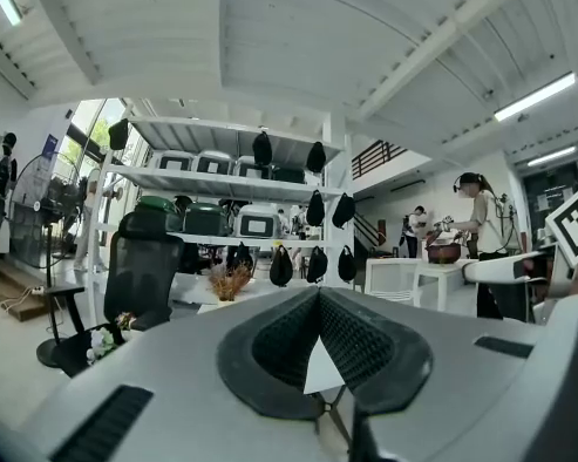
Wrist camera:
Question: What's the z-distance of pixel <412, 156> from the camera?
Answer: 10.3ft

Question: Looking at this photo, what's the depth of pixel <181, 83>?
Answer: 5.0ft

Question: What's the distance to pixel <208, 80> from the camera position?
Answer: 5.1ft

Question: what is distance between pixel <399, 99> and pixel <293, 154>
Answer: 5.5ft

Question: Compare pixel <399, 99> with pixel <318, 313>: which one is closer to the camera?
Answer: pixel <318, 313>

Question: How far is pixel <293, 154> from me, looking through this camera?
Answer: 5.1ft

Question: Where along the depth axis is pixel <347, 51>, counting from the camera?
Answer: 3.7ft

